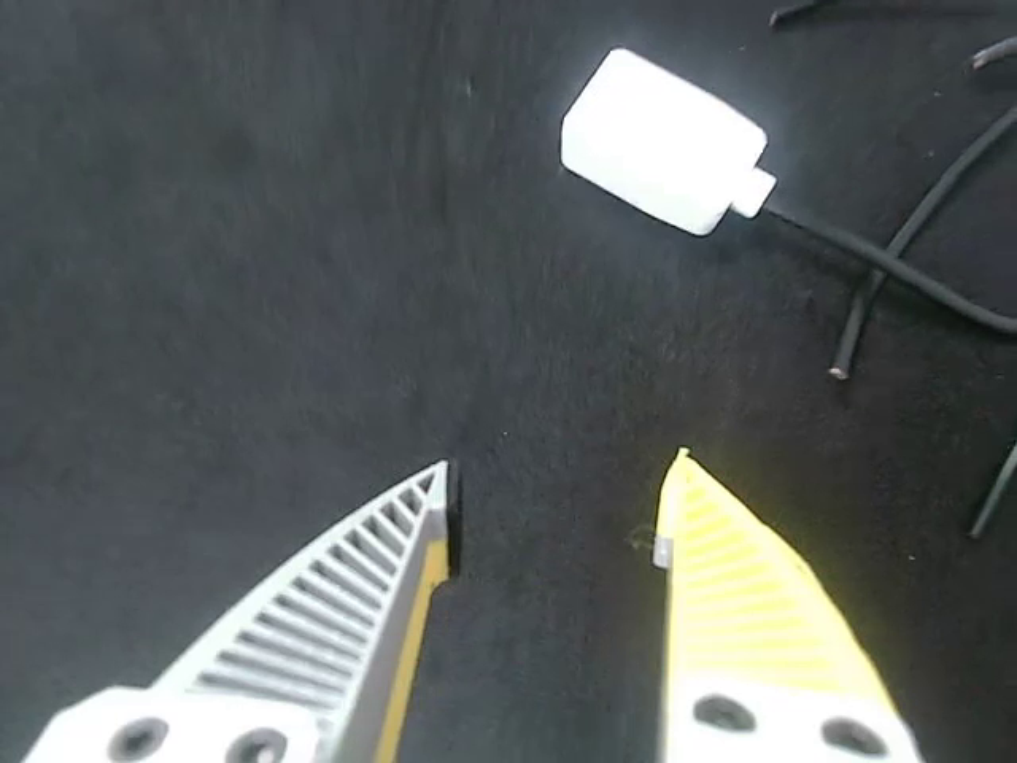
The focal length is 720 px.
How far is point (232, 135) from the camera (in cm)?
22.0
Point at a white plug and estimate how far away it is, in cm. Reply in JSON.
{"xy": [647, 135], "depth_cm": 18.8}
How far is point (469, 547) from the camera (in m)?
0.19
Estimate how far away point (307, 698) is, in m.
0.08
